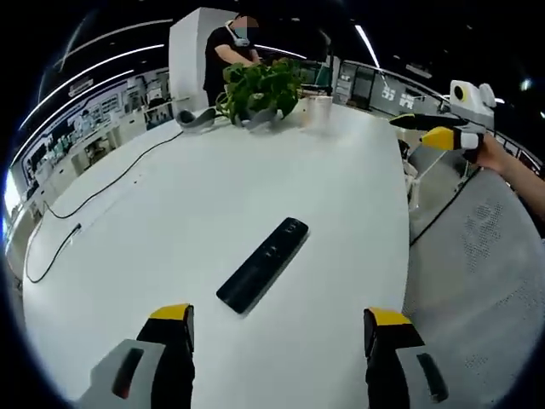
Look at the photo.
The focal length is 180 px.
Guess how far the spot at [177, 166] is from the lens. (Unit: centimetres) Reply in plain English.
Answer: The spot at [177, 166] lies at roughly 38.6 centimetres from the camera.
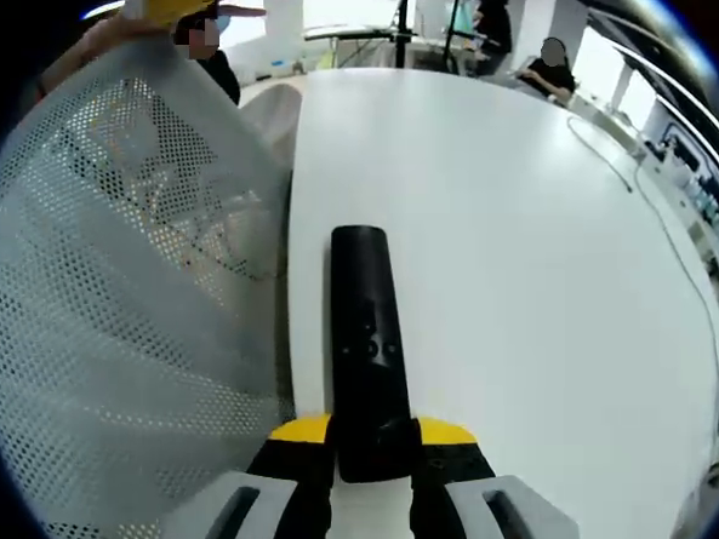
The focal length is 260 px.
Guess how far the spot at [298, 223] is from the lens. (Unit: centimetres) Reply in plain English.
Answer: The spot at [298, 223] lies at roughly 19.4 centimetres from the camera.
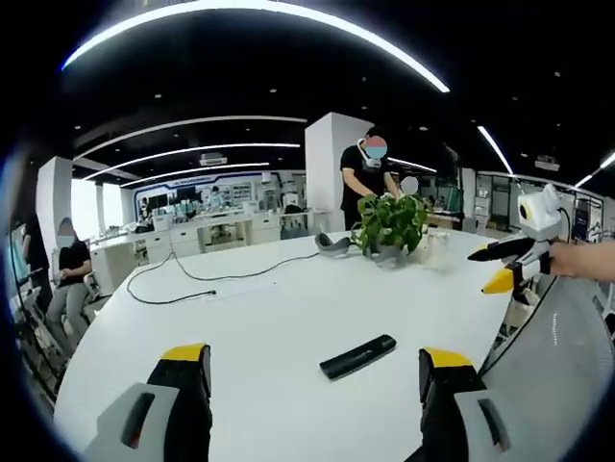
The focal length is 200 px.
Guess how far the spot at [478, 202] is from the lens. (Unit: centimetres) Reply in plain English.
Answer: The spot at [478, 202] lies at roughly 432.1 centimetres from the camera.
